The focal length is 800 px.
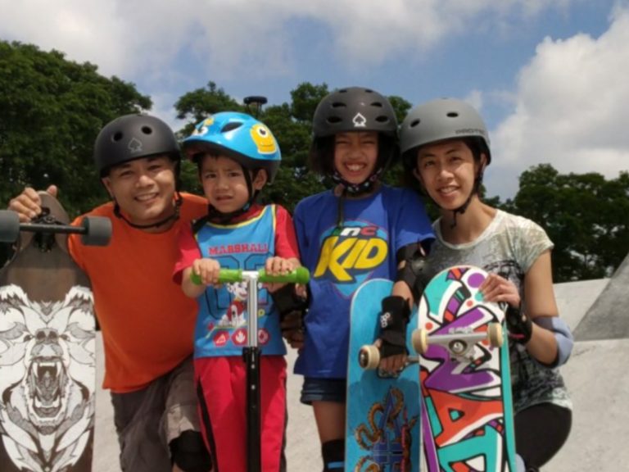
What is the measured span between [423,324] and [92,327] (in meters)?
1.48

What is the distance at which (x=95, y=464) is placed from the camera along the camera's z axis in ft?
22.5

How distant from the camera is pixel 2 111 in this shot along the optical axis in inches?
671

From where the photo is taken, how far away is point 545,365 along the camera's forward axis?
307 centimetres

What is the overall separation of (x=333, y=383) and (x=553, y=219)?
27097mm

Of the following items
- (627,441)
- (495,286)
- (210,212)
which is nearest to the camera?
(495,286)

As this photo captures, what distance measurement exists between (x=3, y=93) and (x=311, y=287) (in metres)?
15.5

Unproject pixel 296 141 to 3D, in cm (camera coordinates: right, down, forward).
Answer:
(-51, -271, 2298)

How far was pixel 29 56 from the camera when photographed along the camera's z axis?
63.9ft

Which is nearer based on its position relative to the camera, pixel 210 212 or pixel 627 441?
pixel 210 212

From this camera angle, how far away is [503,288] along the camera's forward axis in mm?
2896

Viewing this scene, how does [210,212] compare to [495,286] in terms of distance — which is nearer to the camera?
[495,286]

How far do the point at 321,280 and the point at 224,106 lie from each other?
70.7 ft

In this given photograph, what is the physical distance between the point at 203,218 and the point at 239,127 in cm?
42

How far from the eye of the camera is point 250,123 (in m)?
3.48

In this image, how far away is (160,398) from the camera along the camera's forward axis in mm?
3681

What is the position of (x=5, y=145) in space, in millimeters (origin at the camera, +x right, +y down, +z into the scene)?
(-6480, -1897, 16690)

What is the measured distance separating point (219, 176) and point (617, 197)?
29.2 meters

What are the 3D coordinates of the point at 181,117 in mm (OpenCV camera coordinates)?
(-4033, -3586, 24252)

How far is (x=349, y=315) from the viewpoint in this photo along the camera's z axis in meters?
3.20

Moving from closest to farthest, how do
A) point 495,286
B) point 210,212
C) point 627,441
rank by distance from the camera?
point 495,286 → point 210,212 → point 627,441

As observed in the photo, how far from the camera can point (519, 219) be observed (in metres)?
3.27
